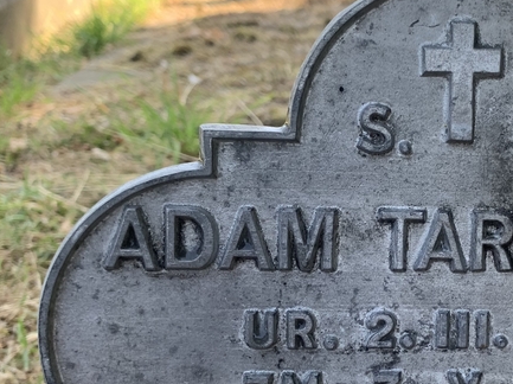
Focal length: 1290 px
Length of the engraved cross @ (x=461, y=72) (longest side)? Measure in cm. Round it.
5 centimetres
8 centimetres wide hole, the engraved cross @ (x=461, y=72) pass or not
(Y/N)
Y
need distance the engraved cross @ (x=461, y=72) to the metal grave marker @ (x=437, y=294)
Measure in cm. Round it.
9 centimetres
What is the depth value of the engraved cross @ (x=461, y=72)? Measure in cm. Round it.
49 centimetres
